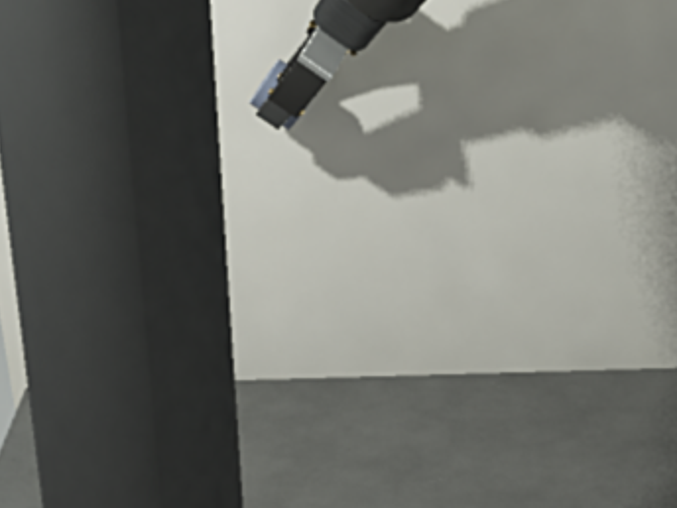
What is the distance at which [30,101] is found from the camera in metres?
0.514

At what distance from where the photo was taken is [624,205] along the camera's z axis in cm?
104.5

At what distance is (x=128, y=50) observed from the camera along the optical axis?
0.505 m

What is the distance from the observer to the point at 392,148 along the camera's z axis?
103.0cm

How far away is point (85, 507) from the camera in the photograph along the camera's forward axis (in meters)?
0.571
